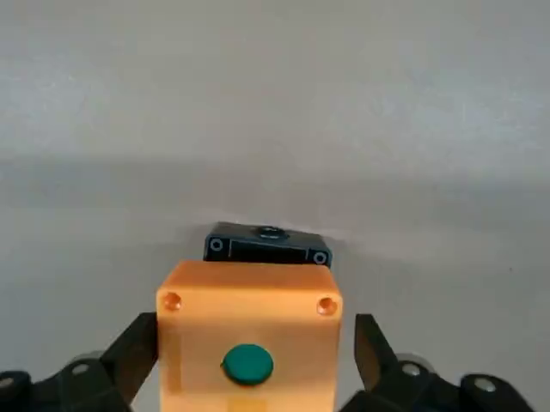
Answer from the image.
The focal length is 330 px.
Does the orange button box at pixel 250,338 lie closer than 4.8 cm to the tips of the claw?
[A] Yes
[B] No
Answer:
A
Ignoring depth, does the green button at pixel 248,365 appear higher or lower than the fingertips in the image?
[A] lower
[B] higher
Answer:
A
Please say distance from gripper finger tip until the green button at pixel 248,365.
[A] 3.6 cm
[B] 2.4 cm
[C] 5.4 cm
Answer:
B
